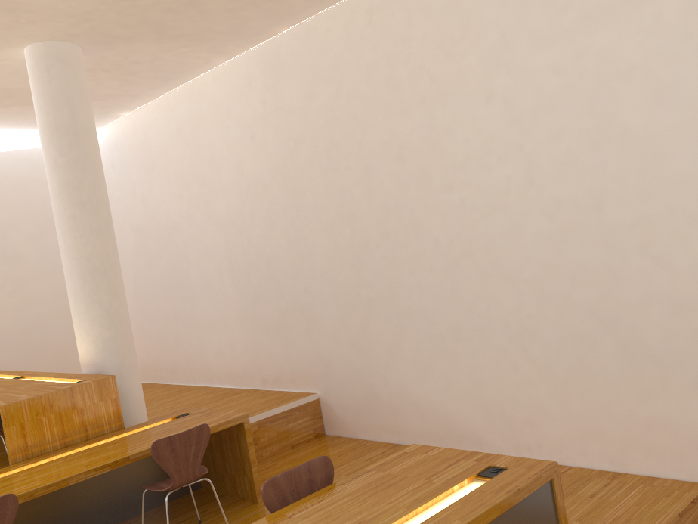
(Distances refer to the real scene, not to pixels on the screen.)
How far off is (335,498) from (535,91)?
105 inches

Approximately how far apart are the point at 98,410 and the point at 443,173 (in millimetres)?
2885

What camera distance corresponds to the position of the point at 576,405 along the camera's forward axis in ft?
13.6

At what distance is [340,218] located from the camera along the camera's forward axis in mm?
5418

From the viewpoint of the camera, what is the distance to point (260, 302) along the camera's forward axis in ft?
20.9

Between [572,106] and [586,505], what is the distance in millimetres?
2222

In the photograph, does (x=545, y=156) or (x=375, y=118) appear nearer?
(x=545, y=156)

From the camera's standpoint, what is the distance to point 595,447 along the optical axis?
4086mm

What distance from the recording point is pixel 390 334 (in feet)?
17.0

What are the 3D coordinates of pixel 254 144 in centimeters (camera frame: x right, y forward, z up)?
(-86, 609, 107)

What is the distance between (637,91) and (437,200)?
150cm

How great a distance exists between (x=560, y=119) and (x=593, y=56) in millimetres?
383

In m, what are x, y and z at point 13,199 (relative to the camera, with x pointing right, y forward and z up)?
(-3.94, 7.81, 0.74)

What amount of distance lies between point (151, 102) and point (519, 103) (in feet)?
15.1

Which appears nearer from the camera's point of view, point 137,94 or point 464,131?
point 464,131

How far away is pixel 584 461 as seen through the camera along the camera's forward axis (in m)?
4.16

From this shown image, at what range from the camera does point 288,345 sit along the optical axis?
6.15m

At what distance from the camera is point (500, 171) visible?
4.30 meters

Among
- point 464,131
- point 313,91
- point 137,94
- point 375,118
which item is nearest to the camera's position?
point 464,131

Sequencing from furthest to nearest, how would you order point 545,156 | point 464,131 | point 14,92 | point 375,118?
point 14,92
point 375,118
point 464,131
point 545,156

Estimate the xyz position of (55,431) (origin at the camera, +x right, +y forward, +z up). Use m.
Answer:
(-1.94, 4.39, -1.12)

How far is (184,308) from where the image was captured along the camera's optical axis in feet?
24.3

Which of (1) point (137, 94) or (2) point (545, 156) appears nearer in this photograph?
(2) point (545, 156)
